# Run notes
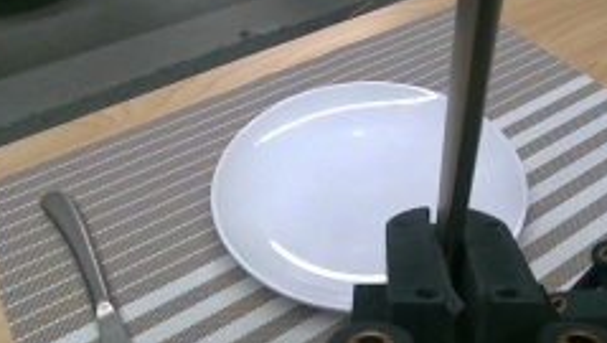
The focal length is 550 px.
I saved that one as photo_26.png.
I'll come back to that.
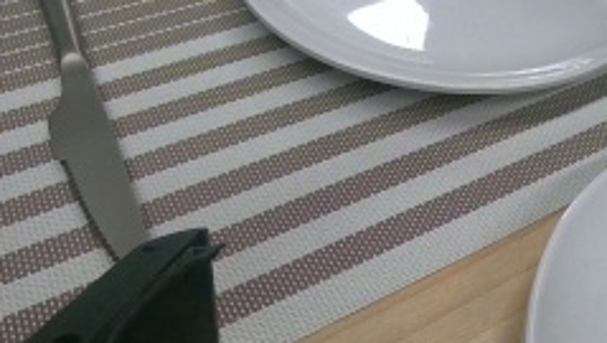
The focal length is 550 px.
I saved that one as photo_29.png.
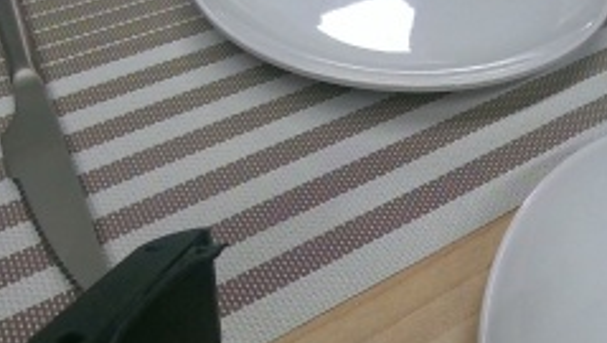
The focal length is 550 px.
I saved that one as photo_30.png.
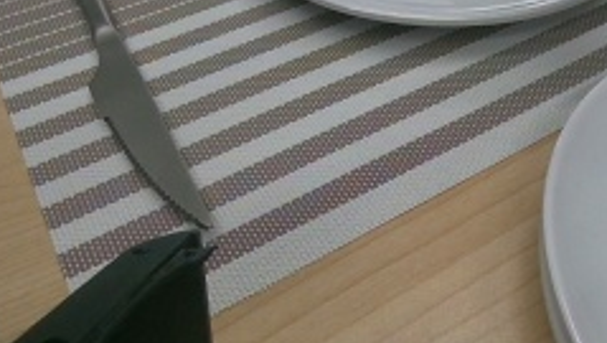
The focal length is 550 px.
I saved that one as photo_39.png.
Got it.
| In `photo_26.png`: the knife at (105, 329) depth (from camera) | 30.9 cm |
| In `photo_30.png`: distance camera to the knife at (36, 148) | 21.5 cm |
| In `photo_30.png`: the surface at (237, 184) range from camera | 20.3 cm |
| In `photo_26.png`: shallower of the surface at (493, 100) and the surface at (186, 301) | the surface at (186, 301) |
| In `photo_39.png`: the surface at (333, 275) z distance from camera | 17.0 cm |
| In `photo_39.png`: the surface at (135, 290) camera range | 7.4 cm |
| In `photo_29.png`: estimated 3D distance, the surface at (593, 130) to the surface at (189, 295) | 18.8 cm |
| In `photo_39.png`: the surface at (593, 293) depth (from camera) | 13.3 cm |
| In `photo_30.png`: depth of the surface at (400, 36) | 24.5 cm |
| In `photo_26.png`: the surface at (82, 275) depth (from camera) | 33.6 cm |
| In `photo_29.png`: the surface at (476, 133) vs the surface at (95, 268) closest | the surface at (95, 268) |
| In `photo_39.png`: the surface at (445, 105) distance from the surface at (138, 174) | 11.7 cm |
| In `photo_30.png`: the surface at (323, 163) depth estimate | 20.6 cm |
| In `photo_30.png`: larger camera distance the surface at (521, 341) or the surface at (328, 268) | the surface at (328, 268) |
